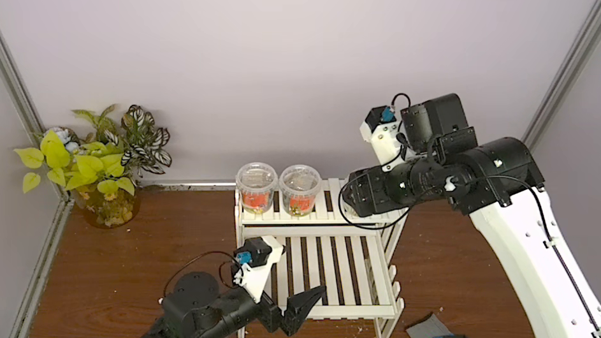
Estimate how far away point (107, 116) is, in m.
1.085
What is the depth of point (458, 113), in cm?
53.3
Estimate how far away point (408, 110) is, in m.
0.553
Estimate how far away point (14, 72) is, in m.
0.991
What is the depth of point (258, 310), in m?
0.657
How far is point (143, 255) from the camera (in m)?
1.110
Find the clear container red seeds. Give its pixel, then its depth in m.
(257, 181), 0.768 m
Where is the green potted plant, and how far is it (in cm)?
(101, 167), 97.8 cm
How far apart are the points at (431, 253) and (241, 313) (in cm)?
63.2
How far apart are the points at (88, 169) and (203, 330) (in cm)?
52.1
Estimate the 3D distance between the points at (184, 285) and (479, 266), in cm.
78.5
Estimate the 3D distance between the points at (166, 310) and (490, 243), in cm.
38.2
